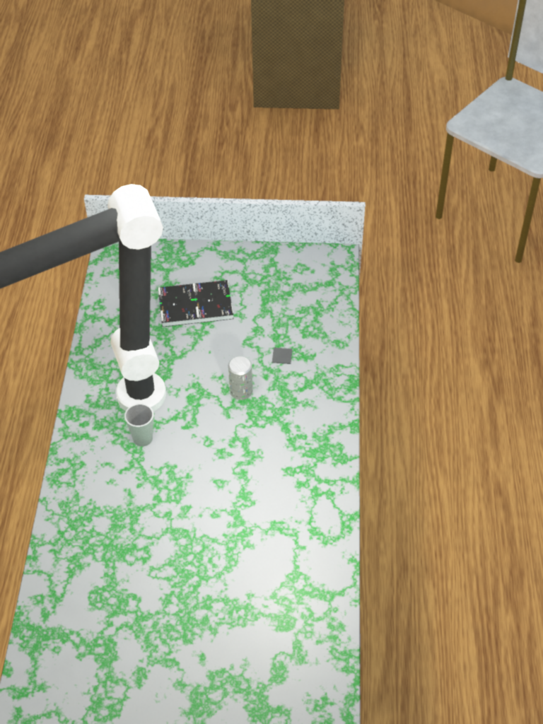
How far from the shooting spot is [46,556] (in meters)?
2.88

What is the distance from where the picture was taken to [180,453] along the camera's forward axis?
308.0cm

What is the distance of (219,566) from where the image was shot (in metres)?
2.86

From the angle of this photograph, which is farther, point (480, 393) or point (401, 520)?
point (480, 393)

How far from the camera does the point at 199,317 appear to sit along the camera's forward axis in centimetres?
337.2

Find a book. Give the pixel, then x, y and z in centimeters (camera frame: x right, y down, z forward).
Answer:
(195, 303), at (-23.0, -17.7, 340.8)

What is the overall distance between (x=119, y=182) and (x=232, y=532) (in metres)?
2.21

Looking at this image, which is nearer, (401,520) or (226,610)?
(226,610)

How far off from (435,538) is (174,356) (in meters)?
1.04

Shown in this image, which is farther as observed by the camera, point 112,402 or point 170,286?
point 170,286

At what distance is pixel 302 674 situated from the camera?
267.2 centimetres

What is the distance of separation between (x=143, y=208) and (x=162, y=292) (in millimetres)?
810

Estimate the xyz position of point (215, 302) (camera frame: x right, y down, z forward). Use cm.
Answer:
(-16.8, -18.1, 341.1)

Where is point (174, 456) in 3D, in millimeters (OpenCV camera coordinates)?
(-265, 258, 3074)

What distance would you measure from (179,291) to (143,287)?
61.3cm

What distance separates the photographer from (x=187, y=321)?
337.2 cm

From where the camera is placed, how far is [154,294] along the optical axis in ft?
11.35

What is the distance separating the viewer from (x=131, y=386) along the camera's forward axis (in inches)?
122.53

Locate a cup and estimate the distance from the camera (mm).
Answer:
(140, 423), 3105 mm
